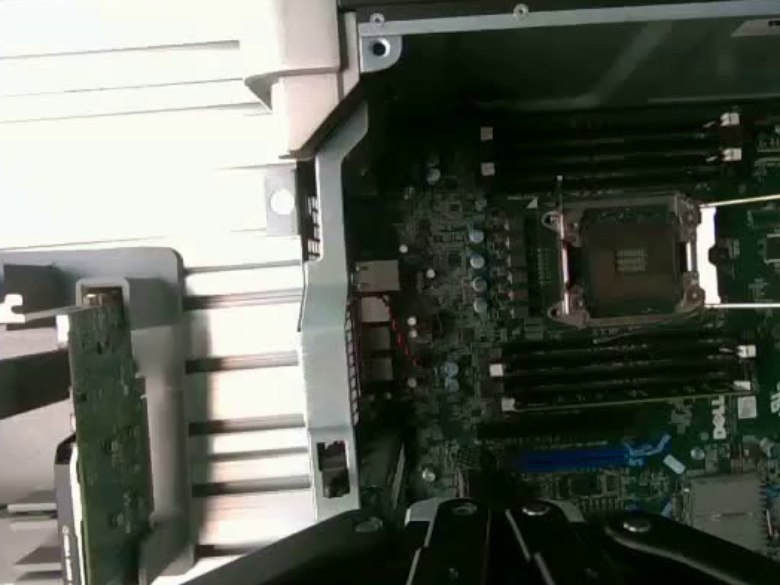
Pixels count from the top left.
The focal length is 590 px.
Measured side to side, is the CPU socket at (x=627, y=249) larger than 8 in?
no
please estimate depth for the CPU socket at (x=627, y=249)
Around 0.352 m.
